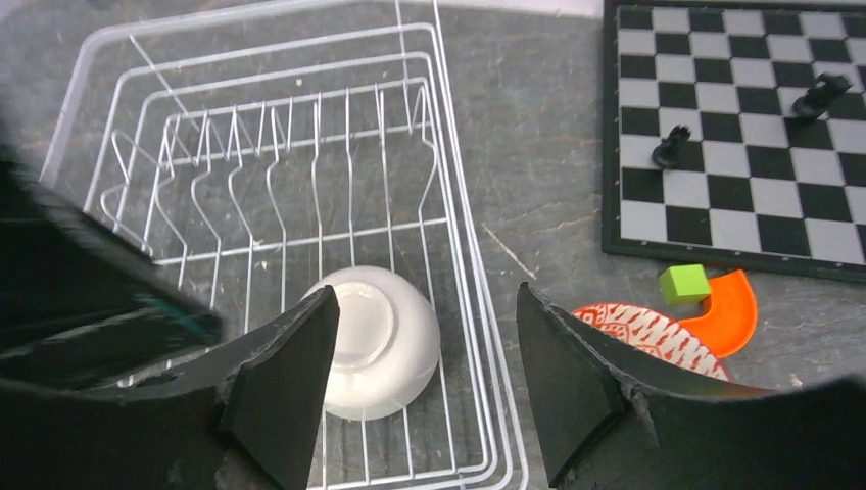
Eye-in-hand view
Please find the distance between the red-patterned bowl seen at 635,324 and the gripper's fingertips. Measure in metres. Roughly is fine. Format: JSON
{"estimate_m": 0.21}
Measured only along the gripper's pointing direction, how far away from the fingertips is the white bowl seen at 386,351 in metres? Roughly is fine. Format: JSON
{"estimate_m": 0.04}
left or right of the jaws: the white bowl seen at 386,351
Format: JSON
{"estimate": "left"}
